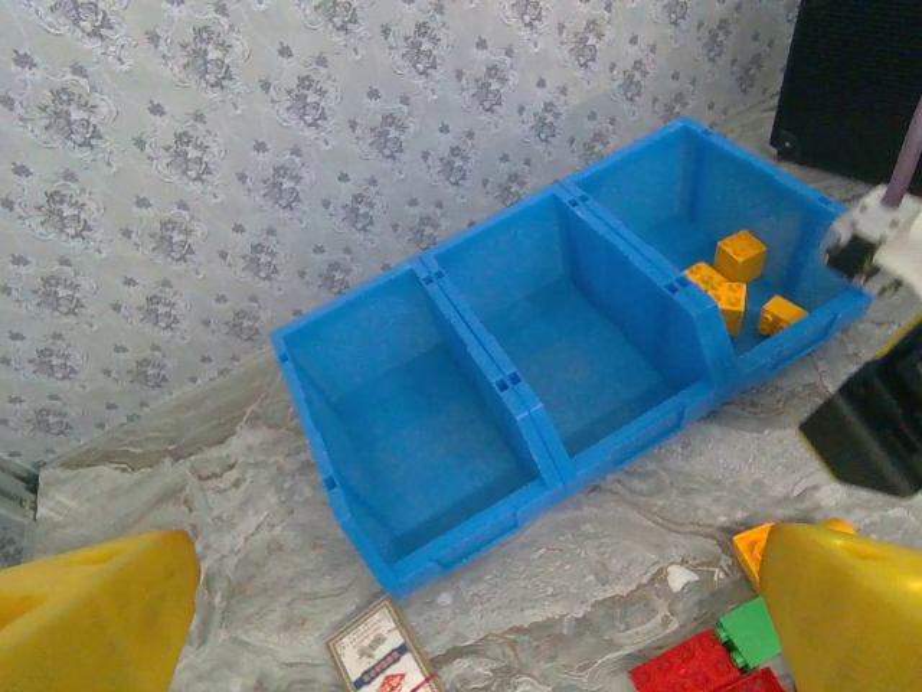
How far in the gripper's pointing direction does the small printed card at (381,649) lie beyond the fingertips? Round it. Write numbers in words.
Twenty-one centimetres.
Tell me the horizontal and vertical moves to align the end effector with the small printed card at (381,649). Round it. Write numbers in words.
Seven centimetres left, thirty-one centimetres down.
